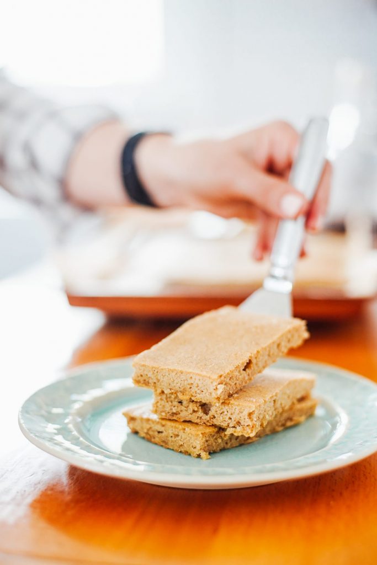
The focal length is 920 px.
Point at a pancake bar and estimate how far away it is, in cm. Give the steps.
Pixel: (207, 433)
Opposite edges: (131, 430), (313, 411)
Span in pixels = √((313 − 131)² + (430 − 411)²) = 183 px
Actual span ≈ 10.3 cm
Depth = focal length × actual span ÷ span in pixels = 920 × 10.3 ÷ 183 = 51.8 cm
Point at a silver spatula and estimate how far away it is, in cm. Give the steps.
Pixel: (291, 228)
Opposite edges: (267, 312), (322, 117)
Span in pixels = √((322 − 267)² + (312 − 117)²) = 203 px
Actual span ≈ 14.7 cm
Depth = focal length × actual span ÷ span in pixels = 920 × 14.7 ÷ 203 = 66.6 cm
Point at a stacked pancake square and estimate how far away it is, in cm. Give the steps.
Pixel: (221, 382)
Opposite edges: (124, 415), (307, 336)
Span in pixels = √((307 − 124)² + (415 − 336)²) = 199 px
Actual span ≈ 11.3 cm
Depth = focal length × actual span ÷ span in pixels = 920 × 11.3 ÷ 199 = 52.2 cm
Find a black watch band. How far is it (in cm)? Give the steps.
Pixel: (132, 172)
Opposite edges: (129, 138), (138, 203)
Span in pixels = √((138 − 129)² + (203 − 138)²) = 66 px
Actual span ≈ 6.1 cm
Depth = focal length × actual span ÷ span in pixels = 920 × 6.1 ÷ 66 = 85.0 cm
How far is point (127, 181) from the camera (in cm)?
85.3
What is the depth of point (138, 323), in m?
0.761
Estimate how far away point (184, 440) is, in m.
0.507
